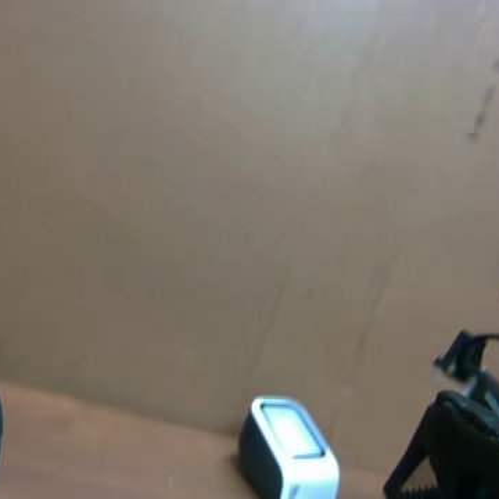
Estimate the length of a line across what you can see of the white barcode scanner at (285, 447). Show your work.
True size: about 11.2 cm
Endpoints: (239, 447), (329, 447)
Size in pixels = 329 - 239 = 90 px
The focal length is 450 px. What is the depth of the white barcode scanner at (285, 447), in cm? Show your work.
Depth = focal length * true size / size in pixels = 450 * 11.2 / 90 = 56.0 cm
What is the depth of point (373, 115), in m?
0.62
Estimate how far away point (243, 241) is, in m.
0.63
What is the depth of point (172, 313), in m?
0.64
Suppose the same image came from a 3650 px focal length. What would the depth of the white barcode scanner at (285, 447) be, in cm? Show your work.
Depth = focal length * true size / size in pixels = 3650 * 11.2 / 90 = 454.2 cm
